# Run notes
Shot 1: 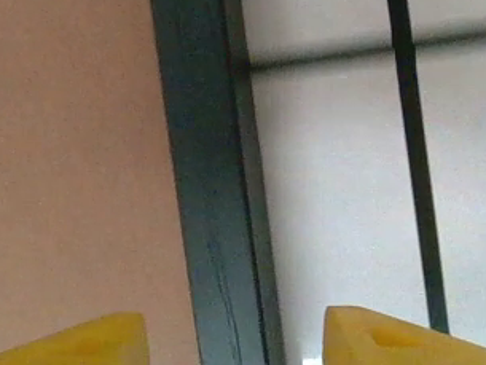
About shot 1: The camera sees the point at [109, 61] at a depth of 140 mm.
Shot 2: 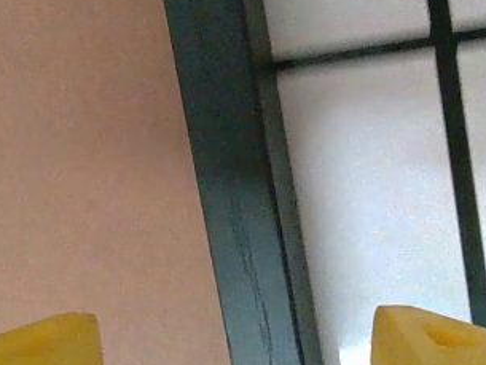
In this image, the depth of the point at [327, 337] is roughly 140 mm.
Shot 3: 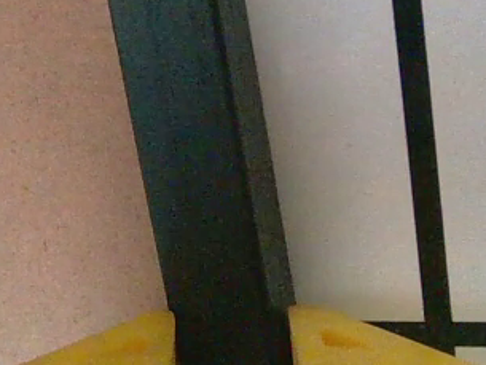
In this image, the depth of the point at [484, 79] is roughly 86 mm.
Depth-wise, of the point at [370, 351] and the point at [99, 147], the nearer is the point at [370, 351].
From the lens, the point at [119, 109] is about 101 mm away.
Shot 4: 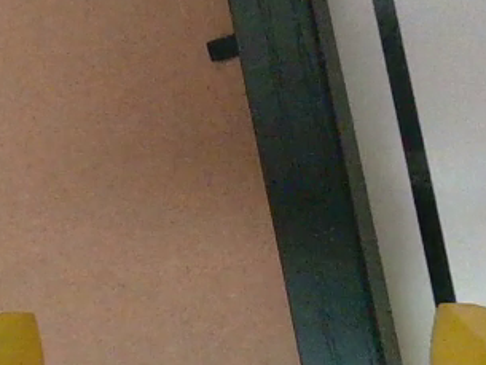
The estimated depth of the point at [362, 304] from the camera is 114 mm.
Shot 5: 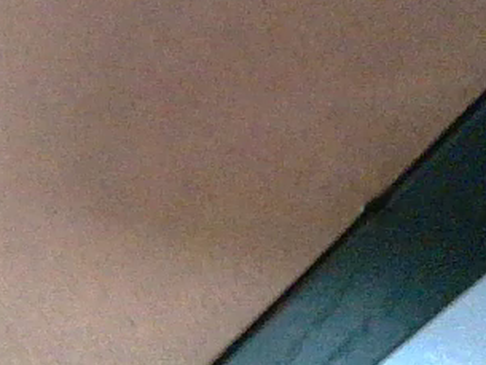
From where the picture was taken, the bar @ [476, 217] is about 92 mm away.
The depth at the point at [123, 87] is 115 mm.
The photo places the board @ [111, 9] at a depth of 112 mm.
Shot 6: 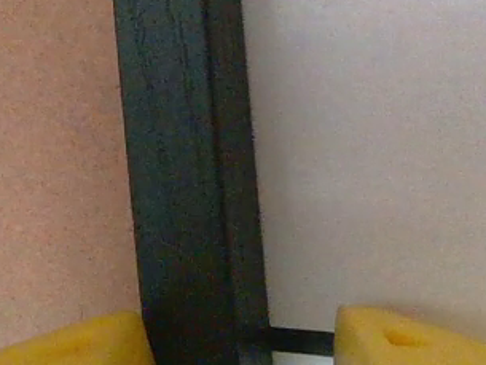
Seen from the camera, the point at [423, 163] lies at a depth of 92 mm.
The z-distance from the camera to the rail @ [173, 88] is 93 mm.
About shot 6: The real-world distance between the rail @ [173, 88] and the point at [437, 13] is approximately 39 mm.
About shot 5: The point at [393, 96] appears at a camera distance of 93 mm.
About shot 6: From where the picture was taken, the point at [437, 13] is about 88 mm away.
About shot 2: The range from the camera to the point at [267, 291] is 133 mm.
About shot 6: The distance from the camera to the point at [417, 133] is 91 mm.
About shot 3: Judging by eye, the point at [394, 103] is 90 mm from the camera.
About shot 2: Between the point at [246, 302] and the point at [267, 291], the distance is 6 mm.
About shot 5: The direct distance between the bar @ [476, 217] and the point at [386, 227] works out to 13 mm.
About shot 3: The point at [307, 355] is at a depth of 77 mm.
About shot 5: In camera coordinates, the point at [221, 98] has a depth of 106 mm.
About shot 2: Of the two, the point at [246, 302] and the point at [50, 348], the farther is the point at [246, 302].
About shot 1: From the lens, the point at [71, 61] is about 142 mm away.
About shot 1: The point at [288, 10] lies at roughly 128 mm from the camera.
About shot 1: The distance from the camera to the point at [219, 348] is 145 mm.
